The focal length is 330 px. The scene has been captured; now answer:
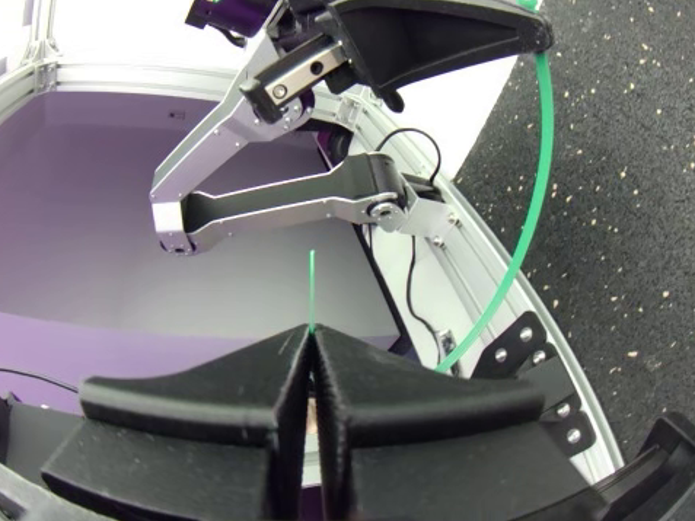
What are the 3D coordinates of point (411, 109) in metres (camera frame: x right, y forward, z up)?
(0.124, 0.565, 0.278)

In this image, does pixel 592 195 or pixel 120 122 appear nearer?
pixel 592 195

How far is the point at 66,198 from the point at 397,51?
7.171 ft

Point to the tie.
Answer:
[538, 173]

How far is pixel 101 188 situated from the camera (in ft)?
5.321

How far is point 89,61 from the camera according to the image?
0.413 metres

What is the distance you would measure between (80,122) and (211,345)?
94.04 inches

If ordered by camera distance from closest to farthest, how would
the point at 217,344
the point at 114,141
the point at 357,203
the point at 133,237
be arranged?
1. the point at 357,203
2. the point at 217,344
3. the point at 133,237
4. the point at 114,141

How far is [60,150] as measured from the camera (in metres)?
1.669

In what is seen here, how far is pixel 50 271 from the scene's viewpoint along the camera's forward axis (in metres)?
1.138

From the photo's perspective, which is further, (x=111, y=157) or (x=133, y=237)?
(x=111, y=157)

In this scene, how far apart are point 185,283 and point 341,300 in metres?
0.799

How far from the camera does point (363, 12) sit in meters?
0.104

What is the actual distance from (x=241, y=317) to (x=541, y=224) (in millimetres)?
1357

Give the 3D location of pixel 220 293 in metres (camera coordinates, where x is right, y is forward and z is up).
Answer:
(-0.601, 1.497, -0.161)

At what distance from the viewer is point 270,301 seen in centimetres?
156.6

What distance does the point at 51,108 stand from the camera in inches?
69.91

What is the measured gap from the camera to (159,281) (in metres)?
1.403
